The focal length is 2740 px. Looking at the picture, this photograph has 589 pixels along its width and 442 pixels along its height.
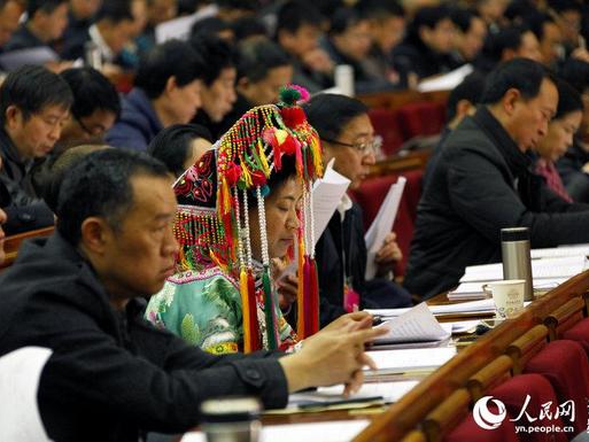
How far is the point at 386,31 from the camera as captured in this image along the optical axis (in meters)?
19.2

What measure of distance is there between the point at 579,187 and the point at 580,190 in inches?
0.7

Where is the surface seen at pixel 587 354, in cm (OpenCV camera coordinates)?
(56, 25, 524)

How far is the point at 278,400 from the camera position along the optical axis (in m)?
4.11

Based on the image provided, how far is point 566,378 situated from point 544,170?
486 centimetres

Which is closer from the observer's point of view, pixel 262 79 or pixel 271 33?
pixel 262 79

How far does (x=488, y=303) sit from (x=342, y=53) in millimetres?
11586

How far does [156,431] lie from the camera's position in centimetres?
403

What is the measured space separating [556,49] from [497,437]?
14.6m

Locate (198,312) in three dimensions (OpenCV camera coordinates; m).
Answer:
(-0.18, 0.17, 5.18)

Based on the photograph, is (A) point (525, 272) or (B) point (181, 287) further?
(A) point (525, 272)

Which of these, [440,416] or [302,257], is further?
[302,257]

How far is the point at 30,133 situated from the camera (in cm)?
826

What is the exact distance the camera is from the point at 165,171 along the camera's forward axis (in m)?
4.30

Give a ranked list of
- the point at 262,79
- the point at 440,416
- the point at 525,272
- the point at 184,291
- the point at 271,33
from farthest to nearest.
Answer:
the point at 271,33 → the point at 262,79 → the point at 525,272 → the point at 184,291 → the point at 440,416

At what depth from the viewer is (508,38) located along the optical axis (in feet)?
51.4

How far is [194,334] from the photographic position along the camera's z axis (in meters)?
5.14

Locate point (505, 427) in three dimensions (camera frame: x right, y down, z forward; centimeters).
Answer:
(32, 31, 411)

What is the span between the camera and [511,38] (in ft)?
51.3

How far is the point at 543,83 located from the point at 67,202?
15.3 ft

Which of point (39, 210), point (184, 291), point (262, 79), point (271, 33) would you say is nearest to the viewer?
point (184, 291)

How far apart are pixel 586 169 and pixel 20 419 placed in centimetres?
697

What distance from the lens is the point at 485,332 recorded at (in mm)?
5419
